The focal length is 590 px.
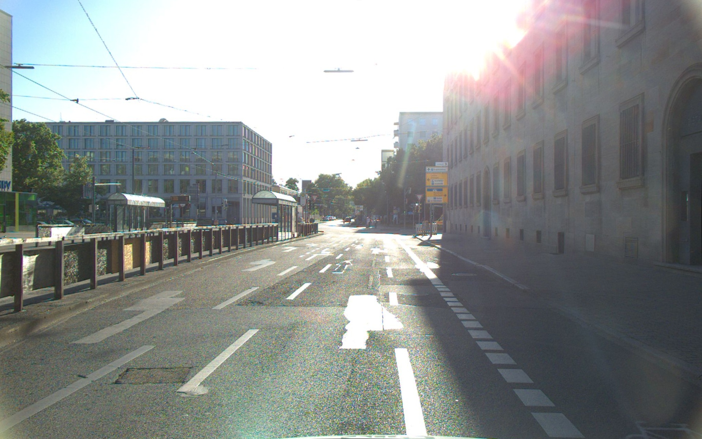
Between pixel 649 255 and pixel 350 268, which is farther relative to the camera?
pixel 350 268

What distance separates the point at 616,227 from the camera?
18283 mm

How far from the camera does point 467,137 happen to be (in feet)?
163

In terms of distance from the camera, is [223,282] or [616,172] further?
[616,172]

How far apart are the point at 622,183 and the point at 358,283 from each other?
8788 millimetres

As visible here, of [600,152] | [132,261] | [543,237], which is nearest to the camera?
[132,261]

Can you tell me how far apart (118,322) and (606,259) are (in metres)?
15.4

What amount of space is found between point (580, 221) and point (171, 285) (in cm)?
1490

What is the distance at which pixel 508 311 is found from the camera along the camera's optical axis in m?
10.2

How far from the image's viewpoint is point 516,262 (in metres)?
19.8

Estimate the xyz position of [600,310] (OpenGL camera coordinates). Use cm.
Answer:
(424, -156, -1026)

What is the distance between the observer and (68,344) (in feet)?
24.0

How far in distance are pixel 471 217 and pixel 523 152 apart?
18.0 meters

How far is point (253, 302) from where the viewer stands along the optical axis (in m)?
10.9

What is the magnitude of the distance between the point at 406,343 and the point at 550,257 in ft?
51.0

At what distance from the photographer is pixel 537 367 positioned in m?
6.35

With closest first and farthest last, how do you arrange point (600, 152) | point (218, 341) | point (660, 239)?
point (218, 341) < point (660, 239) < point (600, 152)

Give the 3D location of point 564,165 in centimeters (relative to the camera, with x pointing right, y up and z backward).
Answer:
(832, 194, -2363)

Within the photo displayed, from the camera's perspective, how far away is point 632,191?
1710 centimetres

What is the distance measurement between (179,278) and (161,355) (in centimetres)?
886

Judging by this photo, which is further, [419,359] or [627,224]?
[627,224]

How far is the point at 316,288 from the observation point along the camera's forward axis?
13.2 meters

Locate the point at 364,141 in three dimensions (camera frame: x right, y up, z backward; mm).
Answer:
(738, 6684, -55945)
